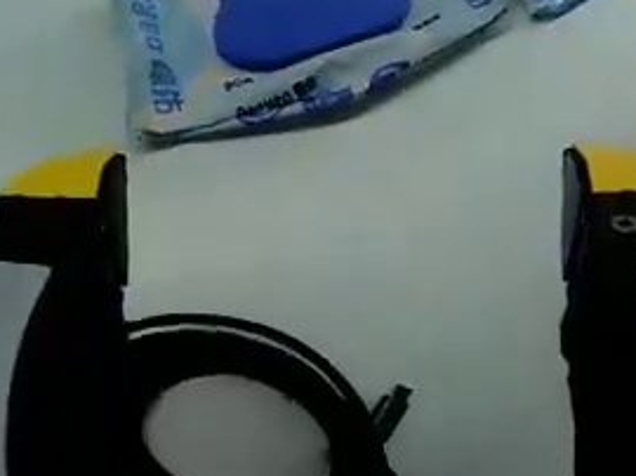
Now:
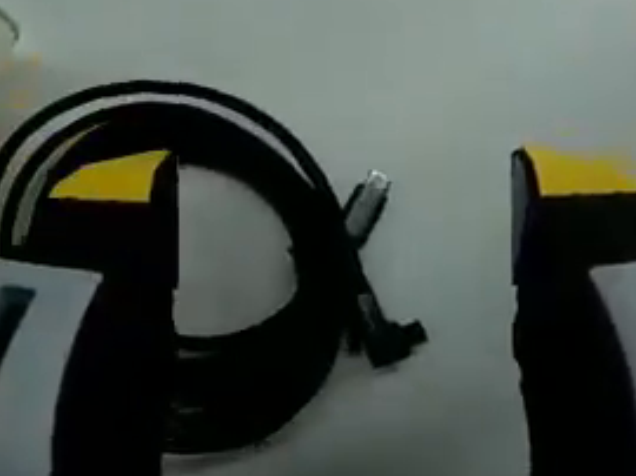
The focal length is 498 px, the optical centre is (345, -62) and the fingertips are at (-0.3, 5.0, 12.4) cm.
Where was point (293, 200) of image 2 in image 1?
[327, 408]
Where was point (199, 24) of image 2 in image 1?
[234, 248]
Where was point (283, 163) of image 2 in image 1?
[319, 380]
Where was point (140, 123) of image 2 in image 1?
[179, 346]
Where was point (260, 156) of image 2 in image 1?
[296, 373]
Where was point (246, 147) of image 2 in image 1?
[283, 365]
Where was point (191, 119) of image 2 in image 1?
[231, 343]
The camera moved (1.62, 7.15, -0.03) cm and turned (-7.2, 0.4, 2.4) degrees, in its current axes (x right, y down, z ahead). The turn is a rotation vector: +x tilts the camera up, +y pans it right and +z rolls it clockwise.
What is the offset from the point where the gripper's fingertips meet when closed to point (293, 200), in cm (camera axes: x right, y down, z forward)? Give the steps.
Same point in image 1: (327, 408)
Lens distortion: too large to triangulate
Estimated depth: about 13.5 cm
Right of the camera: about -1.6 cm
Down from the camera: about 7.9 cm
From the fingertips = (right, down, depth) - fingertips = (-1.6, 7.9, 13.5) - (-0.3, 5.0, 12.4) = (-1.3, 2.9, 1.1) cm
Is that point where the fingertips would close? no
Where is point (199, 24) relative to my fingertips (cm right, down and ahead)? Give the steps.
Same point in image 1: (234, 248)
Lens distortion: too large to triangulate
Estimated depth: about 18.5 cm
Right of the camera: about -5.7 cm
Down from the camera: about 3.3 cm
From the fingertips = (right, down, depth) - fingertips = (-5.7, 3.3, 18.5) - (-0.3, 5.0, 12.4) = (-5.4, -1.7, 6.1) cm
Is that point where the fingertips would close? no
